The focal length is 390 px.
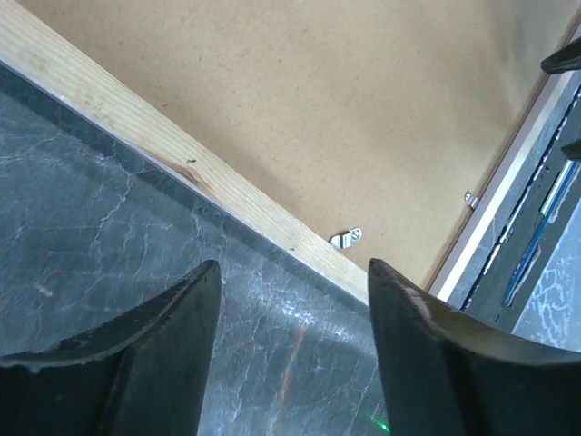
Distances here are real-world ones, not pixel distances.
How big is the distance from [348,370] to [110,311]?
0.167 meters

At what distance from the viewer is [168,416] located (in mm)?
87

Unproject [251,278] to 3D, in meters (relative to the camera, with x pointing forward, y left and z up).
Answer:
(0.195, 0.019, -0.030)

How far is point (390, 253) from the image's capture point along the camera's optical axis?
0.240 m

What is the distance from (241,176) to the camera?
0.508 feet

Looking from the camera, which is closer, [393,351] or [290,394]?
[393,351]

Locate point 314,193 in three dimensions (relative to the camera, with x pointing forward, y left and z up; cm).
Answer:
(19.2, -1.2, 1.2)

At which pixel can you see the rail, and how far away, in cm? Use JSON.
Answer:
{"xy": [179, 159], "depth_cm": 13.8}

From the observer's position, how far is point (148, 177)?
0.503 ft

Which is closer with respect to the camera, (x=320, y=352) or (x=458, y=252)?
(x=320, y=352)

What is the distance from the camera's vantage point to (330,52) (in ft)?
0.576

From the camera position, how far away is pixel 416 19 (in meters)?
0.203

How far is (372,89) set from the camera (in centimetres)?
19.7

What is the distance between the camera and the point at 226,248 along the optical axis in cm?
18.2

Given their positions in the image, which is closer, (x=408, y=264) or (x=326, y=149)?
(x=326, y=149)

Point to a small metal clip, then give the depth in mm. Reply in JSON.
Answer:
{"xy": [344, 238], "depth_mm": 209}

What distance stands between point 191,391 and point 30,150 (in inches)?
3.67

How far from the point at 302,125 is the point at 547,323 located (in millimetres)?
463

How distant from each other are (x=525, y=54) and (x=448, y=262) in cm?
15.8
